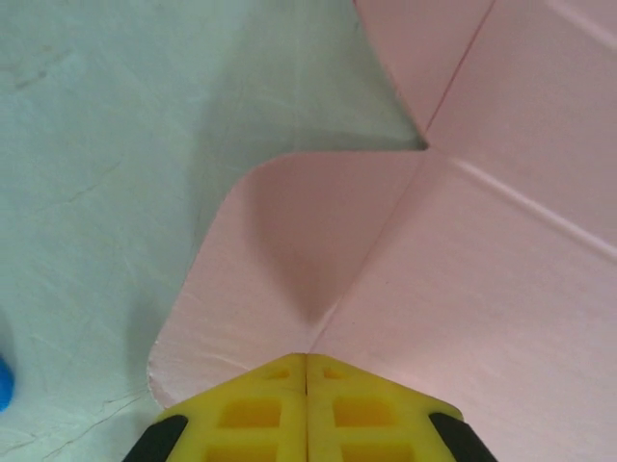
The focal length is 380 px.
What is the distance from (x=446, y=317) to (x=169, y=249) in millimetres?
75

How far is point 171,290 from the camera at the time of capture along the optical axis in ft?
0.322

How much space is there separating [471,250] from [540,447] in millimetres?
66

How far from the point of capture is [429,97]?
8.9 centimetres

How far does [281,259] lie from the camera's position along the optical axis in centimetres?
9.7

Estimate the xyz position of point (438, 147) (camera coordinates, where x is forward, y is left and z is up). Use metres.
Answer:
(0.092, -0.033, 0.021)

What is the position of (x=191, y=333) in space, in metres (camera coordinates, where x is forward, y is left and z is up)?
(0.101, 0.030, -0.027)

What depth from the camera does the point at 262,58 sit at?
3.43 inches

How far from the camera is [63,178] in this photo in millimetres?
92

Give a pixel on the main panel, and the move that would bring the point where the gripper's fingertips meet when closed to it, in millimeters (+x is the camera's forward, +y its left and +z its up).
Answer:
[501, 260], offset (5, -51, 28)

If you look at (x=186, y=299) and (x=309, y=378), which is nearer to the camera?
(x=309, y=378)

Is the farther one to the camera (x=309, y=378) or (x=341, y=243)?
(x=341, y=243)

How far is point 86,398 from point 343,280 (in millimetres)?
79

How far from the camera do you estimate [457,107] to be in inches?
3.54

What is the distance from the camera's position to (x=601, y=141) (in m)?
0.092

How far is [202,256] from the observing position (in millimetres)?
97

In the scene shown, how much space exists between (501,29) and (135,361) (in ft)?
0.407
